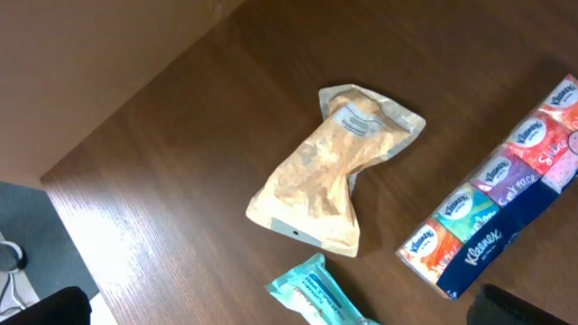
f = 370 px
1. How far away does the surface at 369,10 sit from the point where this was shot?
52.9 cm
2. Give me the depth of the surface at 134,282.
49.5 cm
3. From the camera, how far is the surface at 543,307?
37.7 cm
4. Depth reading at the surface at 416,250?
37.5 cm
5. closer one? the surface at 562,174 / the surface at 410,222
The surface at 562,174
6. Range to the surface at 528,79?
44.9 cm
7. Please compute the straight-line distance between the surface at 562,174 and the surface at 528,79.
14.4 cm
